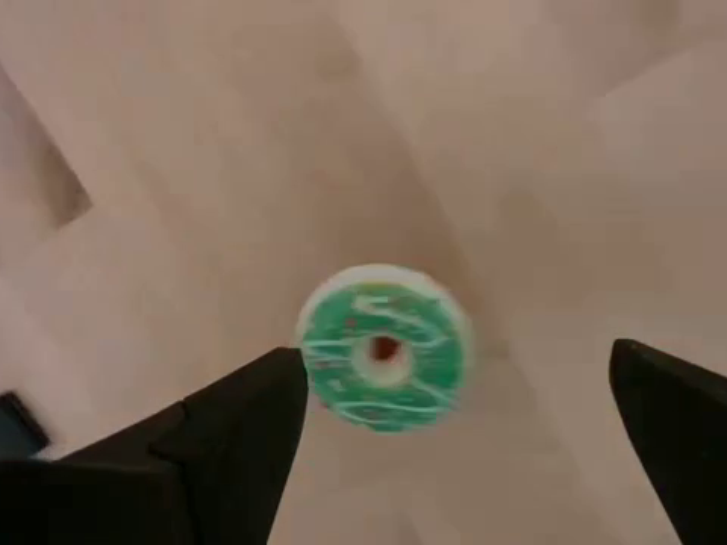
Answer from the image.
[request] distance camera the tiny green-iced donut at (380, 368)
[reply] Around 0.144m.
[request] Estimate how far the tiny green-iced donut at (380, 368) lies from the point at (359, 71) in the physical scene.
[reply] About 0.085m, straight-line.
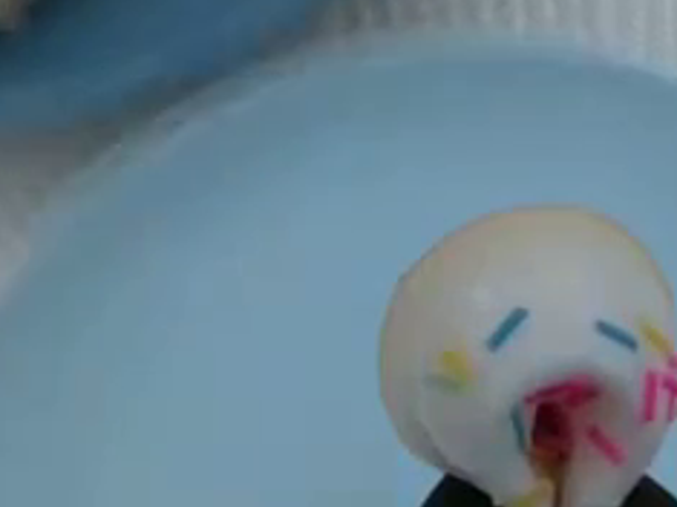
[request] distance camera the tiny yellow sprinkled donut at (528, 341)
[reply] Around 0.100m.
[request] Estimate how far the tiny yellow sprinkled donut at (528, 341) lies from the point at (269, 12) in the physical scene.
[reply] About 0.082m, straight-line.
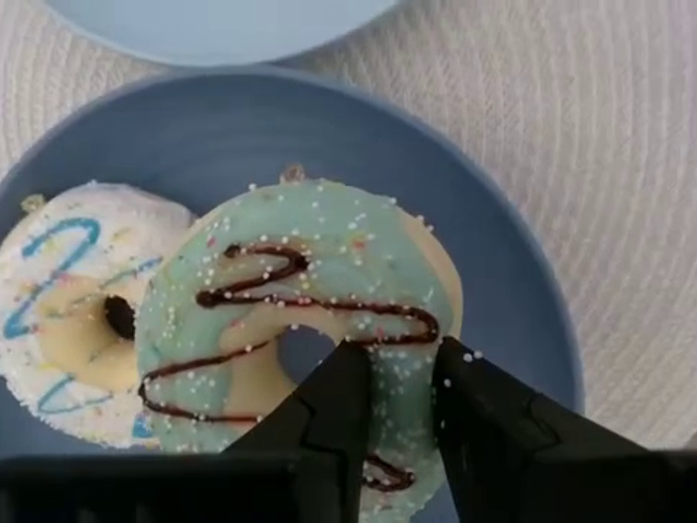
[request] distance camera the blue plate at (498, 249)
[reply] Around 0.137m.
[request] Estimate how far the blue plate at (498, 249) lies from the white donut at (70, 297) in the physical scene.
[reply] About 0.127m, straight-line.
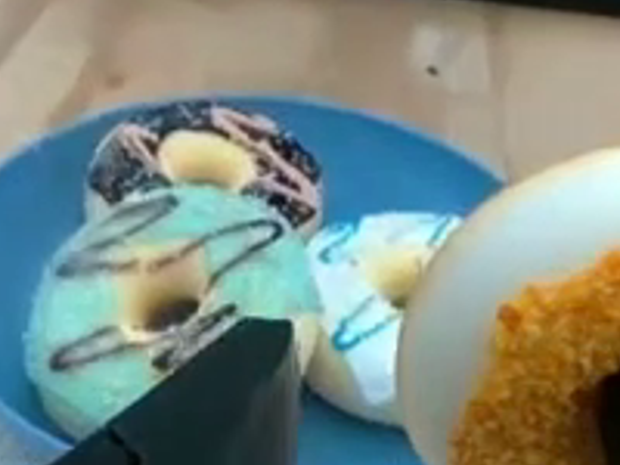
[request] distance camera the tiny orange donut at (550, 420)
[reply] Around 0.093m.
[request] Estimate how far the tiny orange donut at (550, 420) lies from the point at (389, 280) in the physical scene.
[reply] About 0.210m, straight-line.
